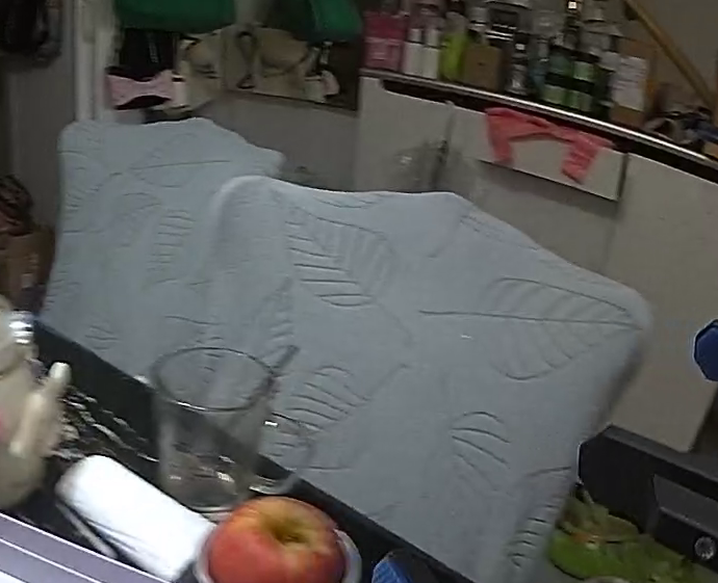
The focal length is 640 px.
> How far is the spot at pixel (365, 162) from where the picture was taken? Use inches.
73
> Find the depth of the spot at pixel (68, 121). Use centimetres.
199
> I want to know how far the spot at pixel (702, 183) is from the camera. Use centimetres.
138
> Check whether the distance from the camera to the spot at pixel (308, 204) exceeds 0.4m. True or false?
true
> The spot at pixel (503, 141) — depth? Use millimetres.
1517
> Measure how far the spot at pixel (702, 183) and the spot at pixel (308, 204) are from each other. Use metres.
1.17
